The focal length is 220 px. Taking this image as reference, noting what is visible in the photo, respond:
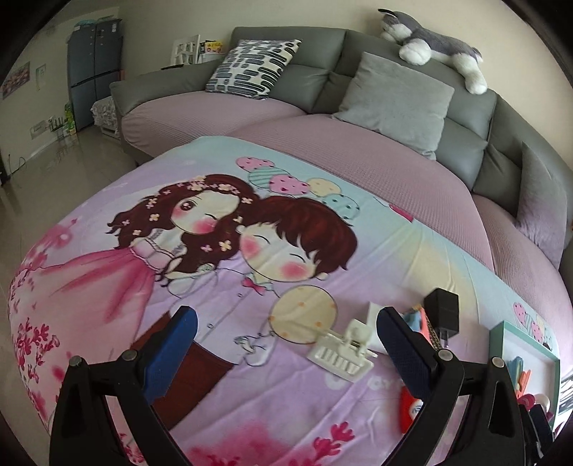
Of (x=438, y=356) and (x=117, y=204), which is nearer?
(x=438, y=356)

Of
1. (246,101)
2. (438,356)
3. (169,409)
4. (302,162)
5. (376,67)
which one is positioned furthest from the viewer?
(246,101)

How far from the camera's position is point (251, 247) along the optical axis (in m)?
0.244

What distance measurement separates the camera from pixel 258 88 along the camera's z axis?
2.555 ft

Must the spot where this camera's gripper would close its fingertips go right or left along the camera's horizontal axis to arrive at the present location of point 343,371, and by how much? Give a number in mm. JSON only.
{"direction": "right", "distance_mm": 49}

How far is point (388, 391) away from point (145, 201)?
0.374 meters

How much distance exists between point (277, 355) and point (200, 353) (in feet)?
0.220

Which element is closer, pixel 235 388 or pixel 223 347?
pixel 235 388

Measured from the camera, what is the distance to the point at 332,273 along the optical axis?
23.5cm

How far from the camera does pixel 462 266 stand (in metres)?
0.276

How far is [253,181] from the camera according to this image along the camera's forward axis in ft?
1.056

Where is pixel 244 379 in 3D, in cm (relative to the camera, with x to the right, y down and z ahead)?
(-3.4, 10.8, 15.5)

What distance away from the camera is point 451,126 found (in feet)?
1.990

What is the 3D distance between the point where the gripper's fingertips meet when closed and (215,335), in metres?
0.088

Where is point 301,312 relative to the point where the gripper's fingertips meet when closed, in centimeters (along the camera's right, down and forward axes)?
(1.5, 2.8, 7.5)

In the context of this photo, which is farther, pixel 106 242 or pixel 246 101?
pixel 246 101

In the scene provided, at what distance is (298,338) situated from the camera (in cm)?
18.7

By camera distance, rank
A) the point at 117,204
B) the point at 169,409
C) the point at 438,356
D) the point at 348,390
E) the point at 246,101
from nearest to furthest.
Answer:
the point at 438,356 → the point at 169,409 → the point at 348,390 → the point at 117,204 → the point at 246,101

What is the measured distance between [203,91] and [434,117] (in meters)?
1.116

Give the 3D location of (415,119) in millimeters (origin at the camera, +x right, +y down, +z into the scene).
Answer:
(455, -446, 574)

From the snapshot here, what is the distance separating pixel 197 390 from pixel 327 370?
0.112 m

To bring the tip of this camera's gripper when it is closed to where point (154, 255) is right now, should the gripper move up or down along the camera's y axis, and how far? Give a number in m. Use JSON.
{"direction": "up", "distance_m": 0.025}

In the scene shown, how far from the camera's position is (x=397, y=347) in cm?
8.4

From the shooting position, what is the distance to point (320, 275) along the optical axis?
23.2 cm

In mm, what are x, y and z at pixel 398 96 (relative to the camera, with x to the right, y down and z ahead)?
(405, -538, 572)

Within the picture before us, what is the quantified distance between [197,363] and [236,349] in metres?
0.037

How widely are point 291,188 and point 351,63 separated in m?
0.928
